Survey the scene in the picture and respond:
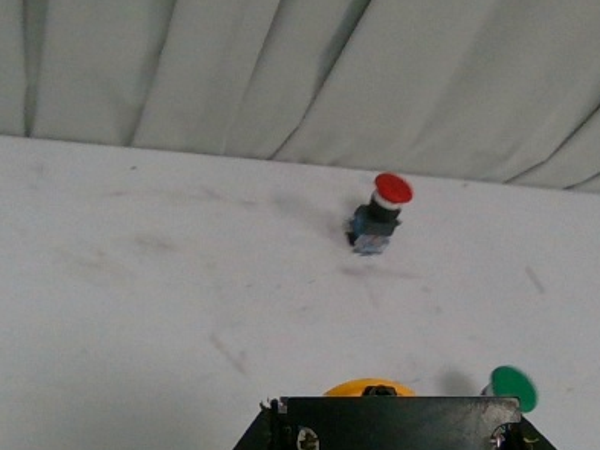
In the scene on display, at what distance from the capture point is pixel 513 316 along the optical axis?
1.948 feet

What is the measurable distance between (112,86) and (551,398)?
46.5cm

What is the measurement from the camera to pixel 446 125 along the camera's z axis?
65.5 centimetres

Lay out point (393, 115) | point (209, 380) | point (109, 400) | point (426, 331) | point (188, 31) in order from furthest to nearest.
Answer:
point (393, 115) > point (426, 331) > point (188, 31) > point (209, 380) > point (109, 400)

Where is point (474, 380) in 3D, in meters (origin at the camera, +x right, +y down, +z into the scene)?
(0.152, 0.136, 0.514)

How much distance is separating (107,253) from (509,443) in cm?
43.5

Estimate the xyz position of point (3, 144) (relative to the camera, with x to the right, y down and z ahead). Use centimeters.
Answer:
(-24.7, -6.7, 52.8)

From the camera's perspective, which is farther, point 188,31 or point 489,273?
point 489,273

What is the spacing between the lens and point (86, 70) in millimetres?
499

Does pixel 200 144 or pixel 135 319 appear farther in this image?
pixel 200 144

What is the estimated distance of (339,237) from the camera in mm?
594

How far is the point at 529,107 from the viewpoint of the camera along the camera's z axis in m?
0.663

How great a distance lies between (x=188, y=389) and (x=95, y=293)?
0.101m

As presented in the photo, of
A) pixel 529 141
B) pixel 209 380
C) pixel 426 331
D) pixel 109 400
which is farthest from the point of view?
pixel 529 141

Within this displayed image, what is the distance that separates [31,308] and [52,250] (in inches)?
2.28

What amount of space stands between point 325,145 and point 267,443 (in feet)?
1.867

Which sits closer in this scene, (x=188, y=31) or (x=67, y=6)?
(x=67, y=6)

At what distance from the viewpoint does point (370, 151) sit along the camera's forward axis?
663 mm

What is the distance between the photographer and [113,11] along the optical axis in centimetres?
46.3

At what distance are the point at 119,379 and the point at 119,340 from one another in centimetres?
3.1

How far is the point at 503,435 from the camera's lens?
85 millimetres

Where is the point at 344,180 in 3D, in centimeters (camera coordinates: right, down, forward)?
(4.9, -4.7, 66.8)

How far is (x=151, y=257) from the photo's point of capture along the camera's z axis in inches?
19.46
